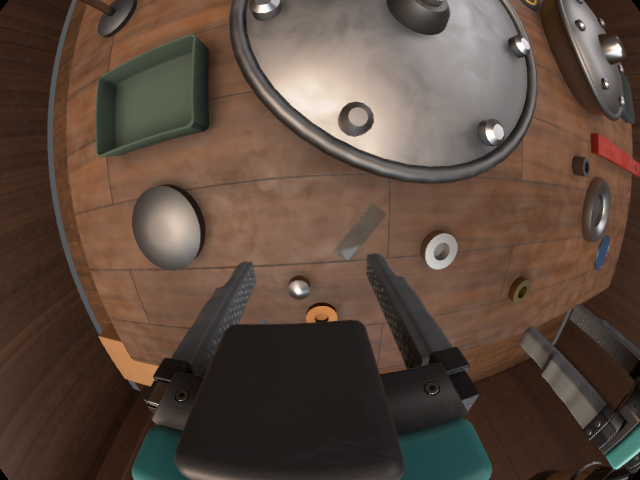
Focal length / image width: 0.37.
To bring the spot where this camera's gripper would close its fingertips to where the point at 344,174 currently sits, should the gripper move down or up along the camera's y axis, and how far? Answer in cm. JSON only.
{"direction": "up", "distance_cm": 10.4}

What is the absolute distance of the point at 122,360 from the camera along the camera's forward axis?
0.948 meters

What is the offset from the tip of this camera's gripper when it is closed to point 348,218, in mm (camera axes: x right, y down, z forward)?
(45, -49, 145)

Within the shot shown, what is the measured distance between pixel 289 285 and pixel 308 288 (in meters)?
0.027

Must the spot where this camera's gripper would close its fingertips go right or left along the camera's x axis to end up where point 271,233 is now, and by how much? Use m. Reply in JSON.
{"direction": "left", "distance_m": 0.058}

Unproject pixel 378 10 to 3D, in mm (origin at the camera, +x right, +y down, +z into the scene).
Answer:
(68, -265, 176)

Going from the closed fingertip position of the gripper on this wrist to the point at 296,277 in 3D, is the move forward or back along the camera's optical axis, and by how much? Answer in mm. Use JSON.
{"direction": "forward", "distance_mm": 163}

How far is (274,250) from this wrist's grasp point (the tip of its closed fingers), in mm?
166

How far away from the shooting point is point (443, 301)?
36.3 centimetres

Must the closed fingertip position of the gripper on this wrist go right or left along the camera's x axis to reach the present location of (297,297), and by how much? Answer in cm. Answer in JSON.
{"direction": "left", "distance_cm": 2.5}

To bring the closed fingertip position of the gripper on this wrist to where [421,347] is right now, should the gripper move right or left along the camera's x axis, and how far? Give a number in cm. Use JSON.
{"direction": "right", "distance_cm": 4.5}

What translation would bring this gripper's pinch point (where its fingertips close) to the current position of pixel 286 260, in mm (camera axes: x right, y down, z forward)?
(-40, 8, 161)

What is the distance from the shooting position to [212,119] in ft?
0.861

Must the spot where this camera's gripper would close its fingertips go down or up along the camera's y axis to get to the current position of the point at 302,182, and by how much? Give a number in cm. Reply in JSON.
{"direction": "up", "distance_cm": 9.4}

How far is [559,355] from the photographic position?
92mm

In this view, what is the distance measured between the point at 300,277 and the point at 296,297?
0.029 m

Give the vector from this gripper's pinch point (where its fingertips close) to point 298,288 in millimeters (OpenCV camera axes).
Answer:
(-22, 46, 152)

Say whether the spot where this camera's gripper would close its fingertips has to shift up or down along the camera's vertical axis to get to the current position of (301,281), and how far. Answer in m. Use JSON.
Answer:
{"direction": "down", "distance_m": 0.036}

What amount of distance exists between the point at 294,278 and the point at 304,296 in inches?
1.15

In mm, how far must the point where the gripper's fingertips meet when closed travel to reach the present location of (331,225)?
154
